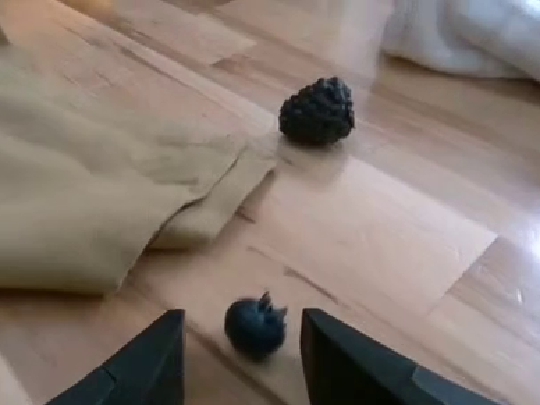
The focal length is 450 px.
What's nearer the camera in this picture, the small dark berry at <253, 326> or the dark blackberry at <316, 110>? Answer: the small dark berry
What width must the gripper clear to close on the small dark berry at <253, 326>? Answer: 1.6 cm
